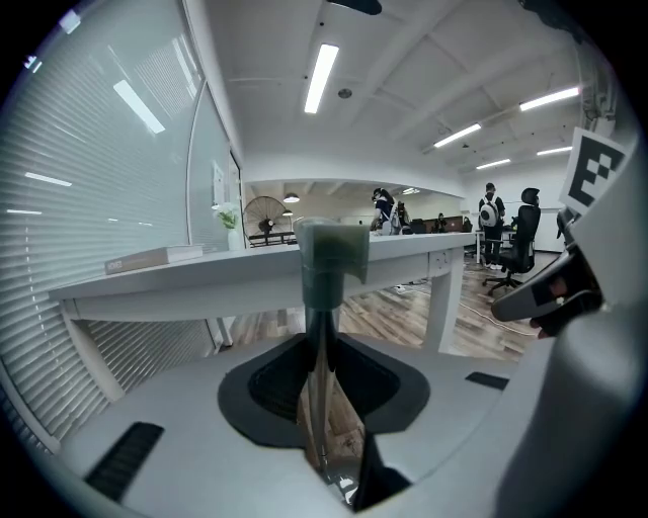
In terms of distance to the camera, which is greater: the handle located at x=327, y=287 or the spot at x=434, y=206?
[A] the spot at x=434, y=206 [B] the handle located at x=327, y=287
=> [A]
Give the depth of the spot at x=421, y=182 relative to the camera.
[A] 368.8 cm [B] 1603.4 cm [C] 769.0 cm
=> [A]
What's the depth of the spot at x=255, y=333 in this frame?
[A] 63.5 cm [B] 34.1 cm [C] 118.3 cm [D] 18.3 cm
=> [C]
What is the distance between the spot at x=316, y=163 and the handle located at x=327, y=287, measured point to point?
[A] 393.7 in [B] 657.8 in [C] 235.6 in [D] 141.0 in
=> [D]
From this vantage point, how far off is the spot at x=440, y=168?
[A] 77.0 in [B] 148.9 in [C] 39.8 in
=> [B]
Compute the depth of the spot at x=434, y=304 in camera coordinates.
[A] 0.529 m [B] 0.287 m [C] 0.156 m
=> [B]
